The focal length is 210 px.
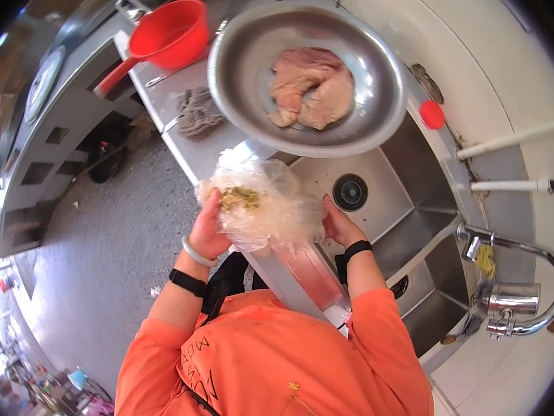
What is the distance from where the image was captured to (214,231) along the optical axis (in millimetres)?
328

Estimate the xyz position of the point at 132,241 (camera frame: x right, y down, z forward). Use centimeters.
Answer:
(-96.2, 21.2, 116.9)

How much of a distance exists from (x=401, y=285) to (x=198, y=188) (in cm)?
71.5

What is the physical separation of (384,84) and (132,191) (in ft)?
4.562

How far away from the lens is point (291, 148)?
0.286 meters

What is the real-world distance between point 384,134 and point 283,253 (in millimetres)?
282

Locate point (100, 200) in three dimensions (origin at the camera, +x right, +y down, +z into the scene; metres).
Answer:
(-1.301, -0.082, 1.180)

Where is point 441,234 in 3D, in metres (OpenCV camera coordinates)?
(0.406, 0.057, 0.404)

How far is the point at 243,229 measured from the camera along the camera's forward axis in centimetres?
31.9

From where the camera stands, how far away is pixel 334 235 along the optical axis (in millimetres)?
487

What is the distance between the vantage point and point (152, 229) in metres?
1.145

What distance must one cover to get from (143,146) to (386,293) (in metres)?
1.343

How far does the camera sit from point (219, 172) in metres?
0.326

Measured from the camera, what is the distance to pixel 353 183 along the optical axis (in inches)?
23.73

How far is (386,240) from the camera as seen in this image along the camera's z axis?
1.860ft

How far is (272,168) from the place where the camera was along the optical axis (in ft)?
1.243
